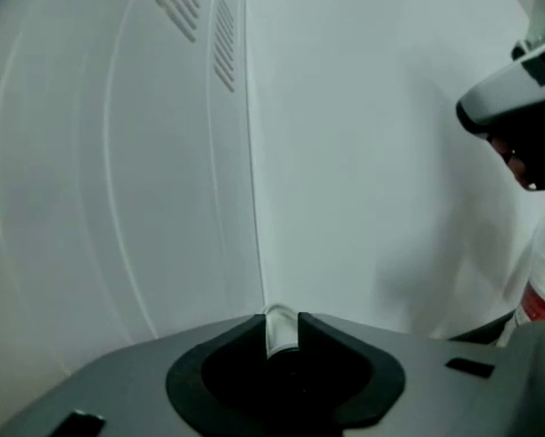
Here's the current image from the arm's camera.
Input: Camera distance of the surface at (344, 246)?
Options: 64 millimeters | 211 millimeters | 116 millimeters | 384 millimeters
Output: 211 millimeters
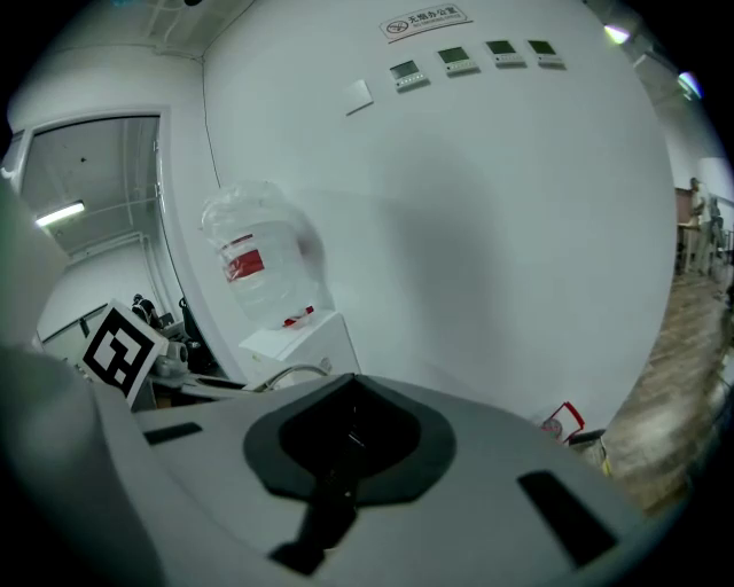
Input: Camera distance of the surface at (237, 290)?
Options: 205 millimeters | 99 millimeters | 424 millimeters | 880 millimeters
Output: 424 millimeters
